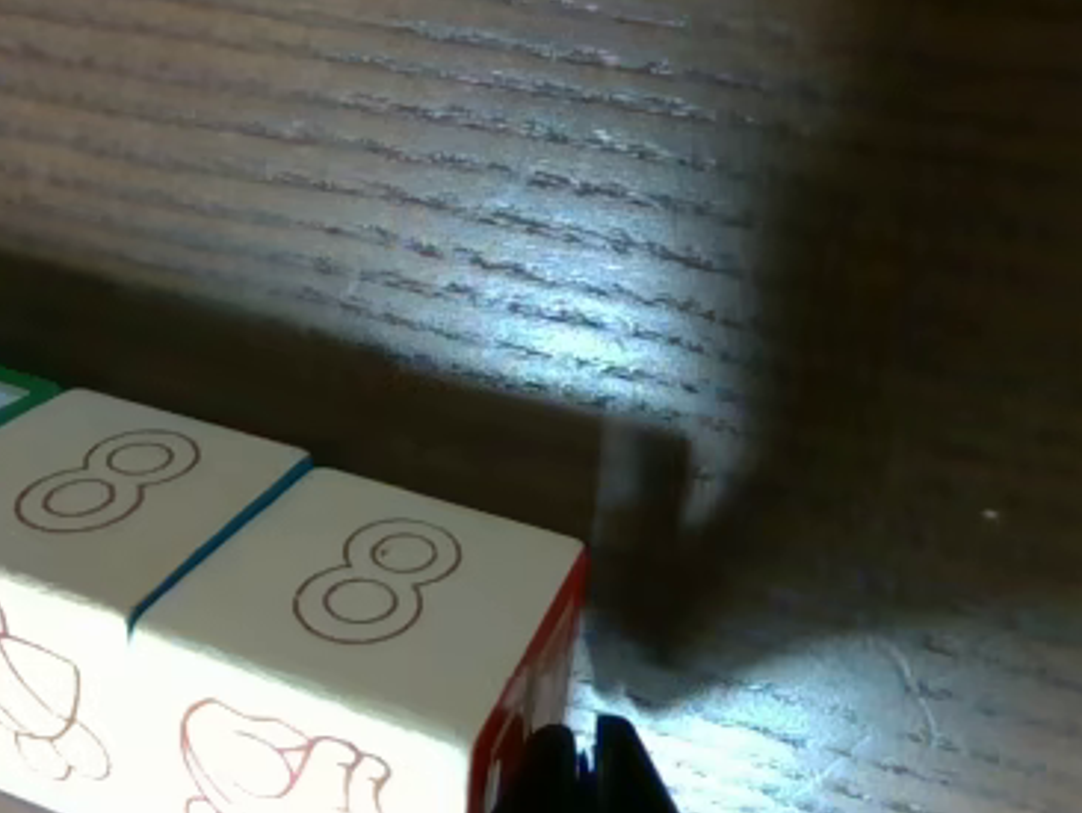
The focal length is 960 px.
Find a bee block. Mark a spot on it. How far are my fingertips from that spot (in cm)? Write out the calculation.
Where the fingertips would meet: pixel (562, 800), depth ≈ 9.5 cm
Bee block: pixel (353, 648), depth ≈ 8.3 cm
Ahead = object depth - fingertip depth = 8.3 - 9.5 = -1.2 cm
Right of the fingertips ≈ -1.8 cm
Down from the fingertips ≈ -1.8 cm
Straight-line distance = √(ahead² + right² + down²) = √((-1.2)² + (-1.8)² + (-1.8)²) = 2.8 cm
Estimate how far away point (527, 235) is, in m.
0.08
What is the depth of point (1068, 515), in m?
0.08
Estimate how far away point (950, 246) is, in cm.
7.2
